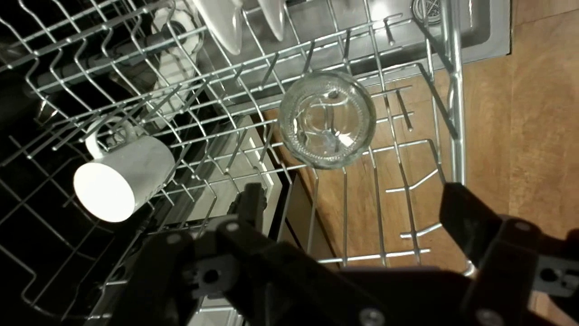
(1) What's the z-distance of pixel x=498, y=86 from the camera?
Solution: 90.8 cm
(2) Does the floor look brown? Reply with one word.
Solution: Yes
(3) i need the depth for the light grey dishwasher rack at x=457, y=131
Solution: 23.1 cm
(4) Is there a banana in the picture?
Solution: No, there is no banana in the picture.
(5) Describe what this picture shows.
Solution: A gripper's dark jaws are seen over a wire dishwasher rack holding a clear glass, a white mug and some other white items, with a brown floor below.
